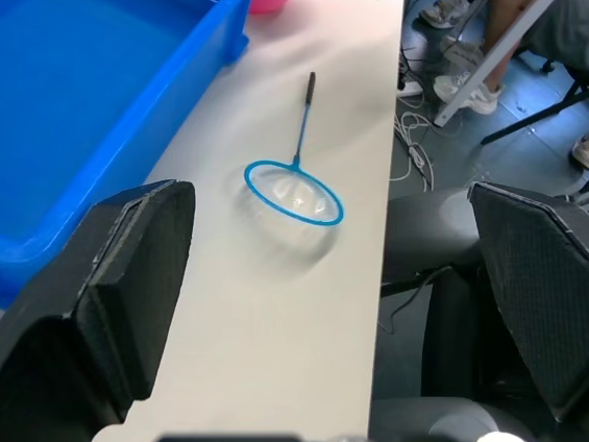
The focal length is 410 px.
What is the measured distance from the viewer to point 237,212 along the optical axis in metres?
0.27

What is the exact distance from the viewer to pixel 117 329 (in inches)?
2.44

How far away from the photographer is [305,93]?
1.157ft

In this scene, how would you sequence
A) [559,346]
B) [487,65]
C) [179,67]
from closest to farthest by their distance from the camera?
1. [559,346]
2. [179,67]
3. [487,65]

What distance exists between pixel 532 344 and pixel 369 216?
0.23 meters

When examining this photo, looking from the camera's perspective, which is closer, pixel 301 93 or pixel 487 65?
pixel 301 93

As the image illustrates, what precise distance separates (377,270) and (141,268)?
0.23 meters

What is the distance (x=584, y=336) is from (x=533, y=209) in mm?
23

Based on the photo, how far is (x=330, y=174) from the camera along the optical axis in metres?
0.31

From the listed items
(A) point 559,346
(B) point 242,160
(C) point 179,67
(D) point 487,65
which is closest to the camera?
(A) point 559,346

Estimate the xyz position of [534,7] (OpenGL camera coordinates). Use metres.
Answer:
(0.624, 0.555, -1.032)

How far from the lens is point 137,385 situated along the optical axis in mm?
69

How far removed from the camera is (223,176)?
0.920 ft

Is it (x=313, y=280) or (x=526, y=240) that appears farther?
(x=313, y=280)

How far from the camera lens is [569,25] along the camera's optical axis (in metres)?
1.09

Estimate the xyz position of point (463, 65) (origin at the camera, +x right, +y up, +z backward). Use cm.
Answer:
(59.5, 55.0, -141.4)

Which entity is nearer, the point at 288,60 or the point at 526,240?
the point at 526,240

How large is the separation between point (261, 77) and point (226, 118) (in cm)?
6.1

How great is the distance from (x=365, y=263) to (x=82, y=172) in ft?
0.61

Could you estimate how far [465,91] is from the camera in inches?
50.35

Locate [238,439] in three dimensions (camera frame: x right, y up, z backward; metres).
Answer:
(-0.008, -0.030, -0.056)

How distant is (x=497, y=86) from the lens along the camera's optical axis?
4.452ft

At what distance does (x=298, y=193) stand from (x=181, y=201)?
205 mm
